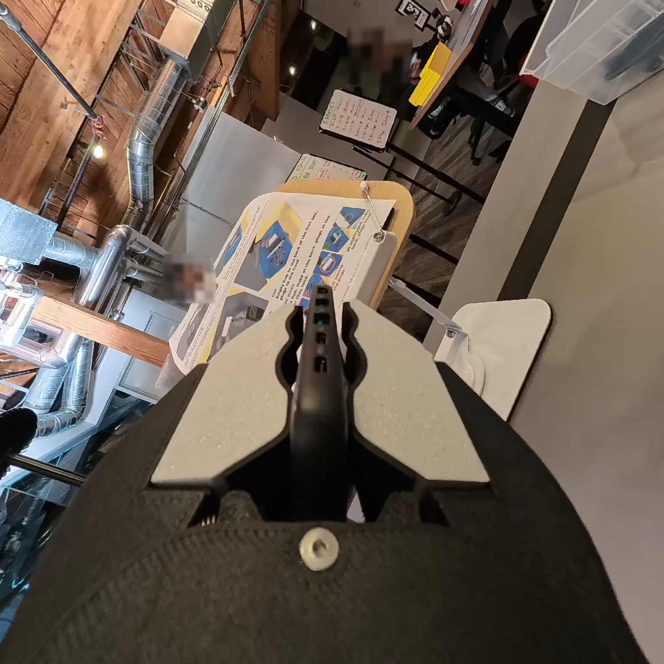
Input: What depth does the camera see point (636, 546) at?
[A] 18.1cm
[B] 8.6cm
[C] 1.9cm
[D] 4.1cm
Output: [A]
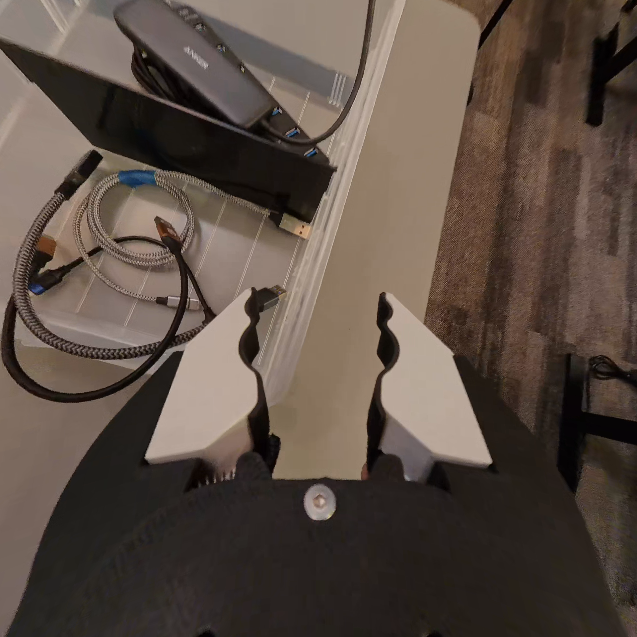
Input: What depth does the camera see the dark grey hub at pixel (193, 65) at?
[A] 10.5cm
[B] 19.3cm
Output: [B]
